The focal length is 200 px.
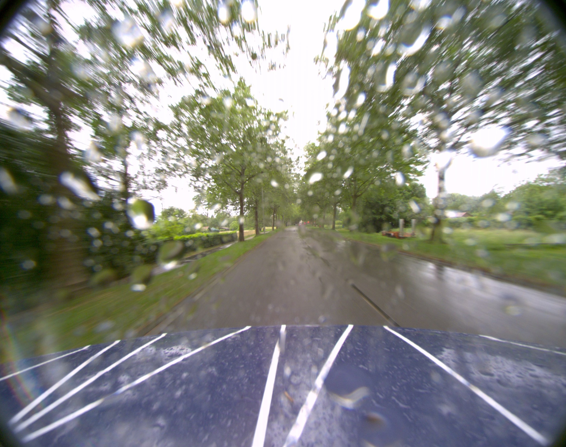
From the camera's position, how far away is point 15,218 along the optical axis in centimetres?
624

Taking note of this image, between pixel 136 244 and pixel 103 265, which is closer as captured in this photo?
pixel 103 265

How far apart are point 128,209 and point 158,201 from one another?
3.97m

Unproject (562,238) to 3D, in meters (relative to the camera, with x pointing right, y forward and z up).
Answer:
(19.94, 14.21, -0.92)

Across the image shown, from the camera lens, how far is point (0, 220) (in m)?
6.02

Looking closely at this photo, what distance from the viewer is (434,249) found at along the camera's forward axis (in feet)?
30.4

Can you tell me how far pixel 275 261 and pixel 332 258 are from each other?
258 centimetres

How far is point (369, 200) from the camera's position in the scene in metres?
37.6

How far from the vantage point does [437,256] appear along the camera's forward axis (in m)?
7.79

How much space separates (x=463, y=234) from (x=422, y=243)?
1311 cm

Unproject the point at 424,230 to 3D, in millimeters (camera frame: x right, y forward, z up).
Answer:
(20431, 28933, -646)

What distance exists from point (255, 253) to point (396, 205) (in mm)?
32819

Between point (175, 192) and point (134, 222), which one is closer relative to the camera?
point (134, 222)

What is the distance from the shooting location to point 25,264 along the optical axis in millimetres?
7259

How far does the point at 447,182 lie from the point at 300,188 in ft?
95.5

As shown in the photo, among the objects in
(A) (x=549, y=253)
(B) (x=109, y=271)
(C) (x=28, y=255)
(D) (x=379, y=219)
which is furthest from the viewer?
(D) (x=379, y=219)

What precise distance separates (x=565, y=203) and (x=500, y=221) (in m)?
12.3

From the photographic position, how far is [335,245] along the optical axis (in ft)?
47.3

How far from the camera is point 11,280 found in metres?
6.73

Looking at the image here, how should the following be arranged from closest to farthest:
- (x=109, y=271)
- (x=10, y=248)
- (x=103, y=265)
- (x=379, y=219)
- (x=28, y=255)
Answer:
(x=10, y=248) → (x=28, y=255) → (x=103, y=265) → (x=109, y=271) → (x=379, y=219)

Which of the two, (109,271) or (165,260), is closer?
(109,271)

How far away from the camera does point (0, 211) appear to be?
237 inches

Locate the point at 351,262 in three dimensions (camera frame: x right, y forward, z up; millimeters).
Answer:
(2786, 8246, -1507)
